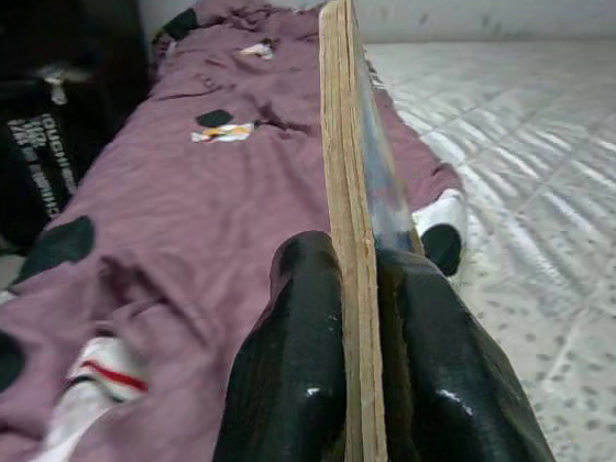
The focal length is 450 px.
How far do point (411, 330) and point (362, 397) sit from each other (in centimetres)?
1.4

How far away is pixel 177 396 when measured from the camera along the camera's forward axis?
17.1cm

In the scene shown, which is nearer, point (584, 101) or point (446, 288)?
point (446, 288)

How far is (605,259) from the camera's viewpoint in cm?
38.0

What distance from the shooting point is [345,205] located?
9.0 centimetres

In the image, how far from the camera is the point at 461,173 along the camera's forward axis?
535 mm

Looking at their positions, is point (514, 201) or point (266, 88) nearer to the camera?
point (514, 201)

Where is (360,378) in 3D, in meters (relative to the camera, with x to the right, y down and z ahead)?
(0.008, 0.023, 0.069)

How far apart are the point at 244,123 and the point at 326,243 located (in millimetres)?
594

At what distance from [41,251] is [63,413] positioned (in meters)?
0.21

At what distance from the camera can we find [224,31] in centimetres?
112.5

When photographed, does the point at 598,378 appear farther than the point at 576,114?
No

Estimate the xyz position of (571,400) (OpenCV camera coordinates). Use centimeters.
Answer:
(15.9, 10.2, 26.2)

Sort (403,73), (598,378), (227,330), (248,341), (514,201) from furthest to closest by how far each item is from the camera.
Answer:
(403,73) → (514,201) → (598,378) → (227,330) → (248,341)

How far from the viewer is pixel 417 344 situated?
0.202 feet

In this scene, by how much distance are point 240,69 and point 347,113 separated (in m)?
0.84

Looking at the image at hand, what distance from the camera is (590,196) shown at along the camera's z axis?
479 millimetres

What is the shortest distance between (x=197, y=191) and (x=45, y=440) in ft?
0.94

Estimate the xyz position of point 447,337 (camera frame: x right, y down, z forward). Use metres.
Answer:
(0.019, 0.015, 0.061)

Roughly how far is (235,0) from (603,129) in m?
0.95

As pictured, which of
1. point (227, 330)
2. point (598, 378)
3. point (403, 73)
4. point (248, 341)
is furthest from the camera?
point (403, 73)

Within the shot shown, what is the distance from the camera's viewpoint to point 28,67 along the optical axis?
930 mm

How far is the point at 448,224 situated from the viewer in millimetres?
338
